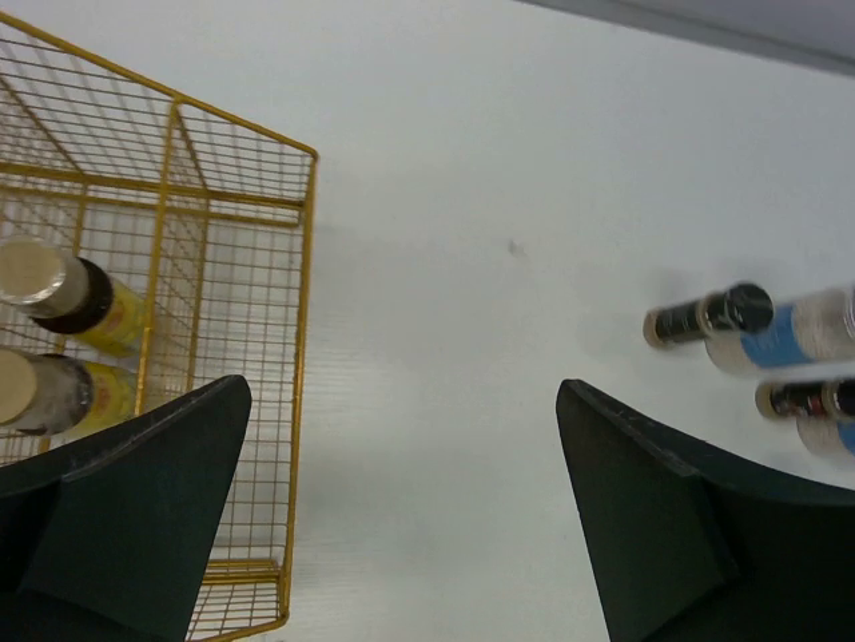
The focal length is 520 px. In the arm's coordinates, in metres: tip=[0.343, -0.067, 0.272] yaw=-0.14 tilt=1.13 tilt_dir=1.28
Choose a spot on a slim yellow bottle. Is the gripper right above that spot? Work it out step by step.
Slim yellow bottle: at (70, 297)
Going straight down, the gripper lands at: (314, 424)
Offset right in the image ≈ -0.115 m
Offset up in the image ≈ 0.041 m
Image right, in the arm's axes = (cos(yaw), sin(yaw)) = (cos(-0.14), sin(-0.14)) = (0.990, -0.140)
Image up, in the arm's axes = (-sin(yaw), cos(yaw)) = (0.140, 0.990)
Move = offset right · image right + offset up · image up = -0.115 · (0.990, -0.140) + 0.041 · (0.140, 0.990) = (-0.108, 0.057) m
New position = tip + move = (0.343, -0.067) + (-0.108, 0.057) = (0.235, -0.010) m
Length of the move = √((-0.108)² + 0.057²) = 0.122 m
Lined up (within 0.02 m)? 0.122 ≥ 0.02, so no
